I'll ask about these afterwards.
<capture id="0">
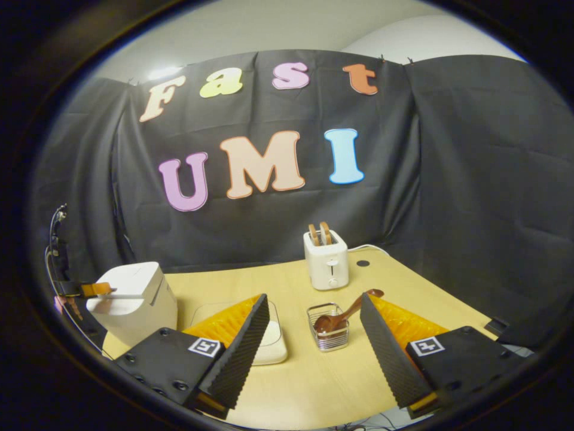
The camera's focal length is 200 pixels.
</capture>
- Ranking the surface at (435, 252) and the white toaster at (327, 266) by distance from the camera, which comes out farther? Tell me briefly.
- The surface at (435, 252), I'd say.
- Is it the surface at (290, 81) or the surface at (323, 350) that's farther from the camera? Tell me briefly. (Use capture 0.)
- The surface at (290, 81), I'd say.
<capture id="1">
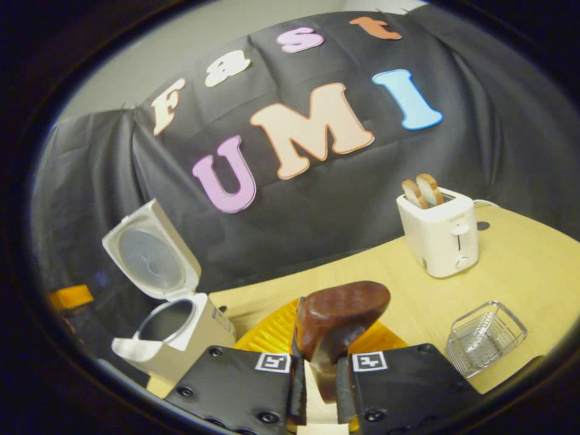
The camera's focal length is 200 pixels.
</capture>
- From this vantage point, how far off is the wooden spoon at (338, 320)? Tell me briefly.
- 53 mm or so.
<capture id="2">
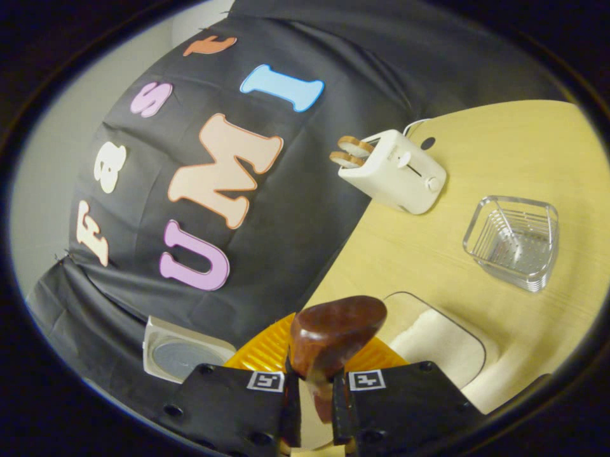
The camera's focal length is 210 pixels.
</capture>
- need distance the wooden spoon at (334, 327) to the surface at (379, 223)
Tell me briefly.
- Roughly 529 mm in a straight line.
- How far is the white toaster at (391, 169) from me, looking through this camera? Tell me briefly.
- Looks like 325 mm.
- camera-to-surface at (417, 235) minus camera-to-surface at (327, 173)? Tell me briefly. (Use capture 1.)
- Something like -283 mm.
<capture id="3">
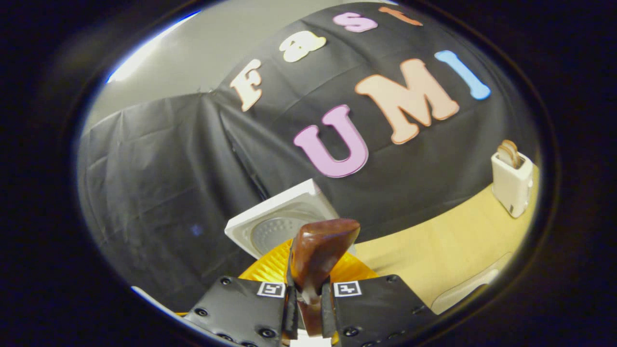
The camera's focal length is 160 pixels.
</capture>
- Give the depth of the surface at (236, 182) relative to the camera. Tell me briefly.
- 701 mm.
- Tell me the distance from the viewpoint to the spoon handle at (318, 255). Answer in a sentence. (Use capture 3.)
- I'd say 59 mm.
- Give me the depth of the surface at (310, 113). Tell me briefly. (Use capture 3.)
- Roughly 621 mm.
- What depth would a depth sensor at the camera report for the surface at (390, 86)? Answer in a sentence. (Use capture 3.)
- That's 440 mm.
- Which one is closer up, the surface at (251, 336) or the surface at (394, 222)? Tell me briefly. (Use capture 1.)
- Looks like the surface at (251, 336).
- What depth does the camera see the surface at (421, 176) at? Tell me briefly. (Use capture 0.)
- Roughly 899 mm.
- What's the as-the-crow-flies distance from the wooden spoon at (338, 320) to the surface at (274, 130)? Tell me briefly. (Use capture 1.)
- Just about 715 mm.
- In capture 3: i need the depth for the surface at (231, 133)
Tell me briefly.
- Estimated at 742 mm.
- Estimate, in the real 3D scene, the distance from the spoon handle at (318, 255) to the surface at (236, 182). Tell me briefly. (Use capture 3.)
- Looks like 738 mm.
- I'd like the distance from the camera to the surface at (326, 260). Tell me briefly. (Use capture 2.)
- Looks like 758 mm.
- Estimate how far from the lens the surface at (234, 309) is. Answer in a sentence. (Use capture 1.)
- I'd say 566 mm.
